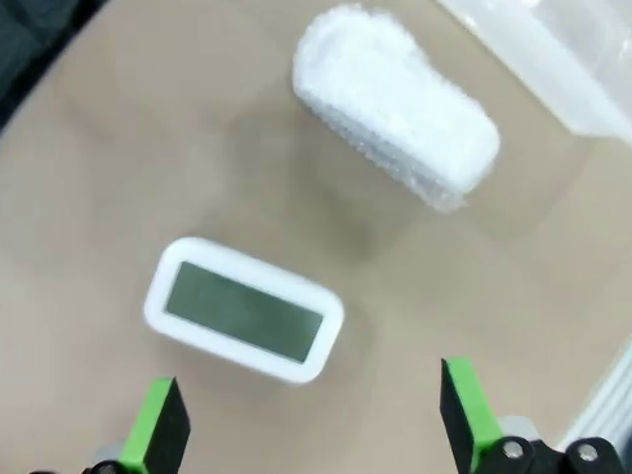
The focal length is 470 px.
How far apart, point to point, are pixel (622,327) and pixel (137,405) (cm)?
Answer: That's roughly 47.9cm.
How far does pixel (383,19) lie from the point of view of this shot (cm)?
Answer: Close to 29.3cm.
Tell me how far it is between pixel (383,19) and pixel (403,214). Use cm.
Answer: Somewhere around 15.7cm.
the depth at pixel (137,405) (cm)?
Answer: It's about 36.3cm away.
Is the camera more than 30cm away from pixel (431,356)?
Answer: yes
What's the depth of pixel (434,227) in this frame (cm)?
Answer: 38.3cm from the camera.
Give an estimate of the distance between pixel (405,381) and pixel (431,356). Use cm.
Answer: Roughly 3.2cm.
